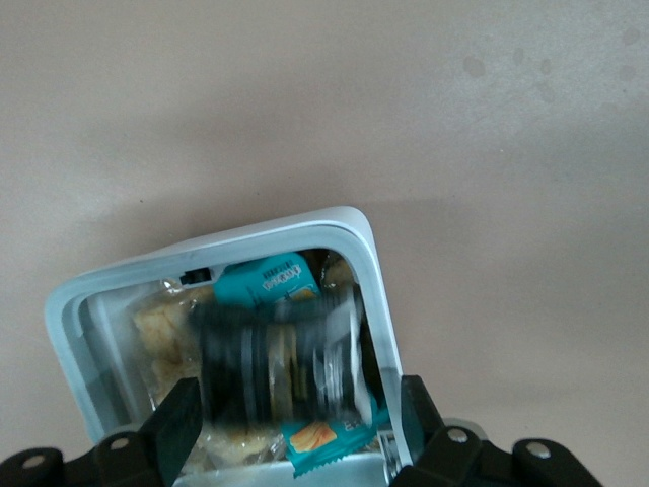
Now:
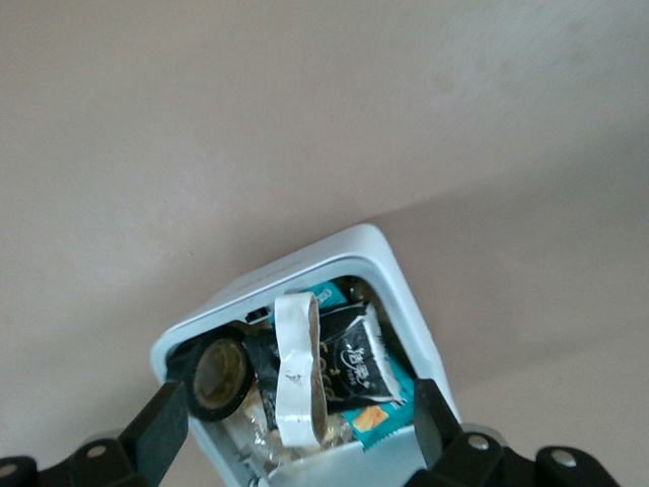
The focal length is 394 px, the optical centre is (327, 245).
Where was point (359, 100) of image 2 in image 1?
[374, 65]
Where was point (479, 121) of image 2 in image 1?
[503, 119]
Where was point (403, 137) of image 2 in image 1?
[414, 118]
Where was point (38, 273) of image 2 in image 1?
out of view
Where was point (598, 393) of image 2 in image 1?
hidden
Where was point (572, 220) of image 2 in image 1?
[578, 253]
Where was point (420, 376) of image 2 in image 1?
[384, 396]
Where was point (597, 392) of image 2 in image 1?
hidden
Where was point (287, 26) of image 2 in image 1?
out of view
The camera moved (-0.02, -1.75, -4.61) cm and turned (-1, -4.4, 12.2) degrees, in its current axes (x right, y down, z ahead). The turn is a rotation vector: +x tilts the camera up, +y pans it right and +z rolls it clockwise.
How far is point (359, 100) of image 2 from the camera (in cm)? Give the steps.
Same point in image 1: (374, 65)
Lens distortion: small
With the camera's turn undone = (374, 65) rotated by (1, 4.4, -12.2) degrees = (365, 46)
Disparity in y = 46 - 100 = -54 px
Pixels from centre = 46 - 245 = -199 px
Depth = (focal length × move down - pixels from centre × move ahead) / disparity = (394 × (-1.75) - (-199) × (-4.61)) / (-54) = (-689.5 - 917.39) / (-54) = -1606.89 / (-54) = 29.8 cm
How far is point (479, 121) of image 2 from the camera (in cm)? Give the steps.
Same point in image 1: (503, 119)
Lens distortion: small
With the camera's turn undone = (503, 119) rotated by (1, 4.4, -12.2) degrees = (509, 68)
Disparity in y = 68 - 121 = -53 px
Pixels from centre = 68 - 245 = -177 px
Depth = (focal length × move down - pixels from centre × move ahead) / disparity = (394 × (-1.75) - (-177) × (-4.61)) / (-53) = (-689.5 - 815.97) / (-53) = -1505.47 / (-53) = 28.4 cm
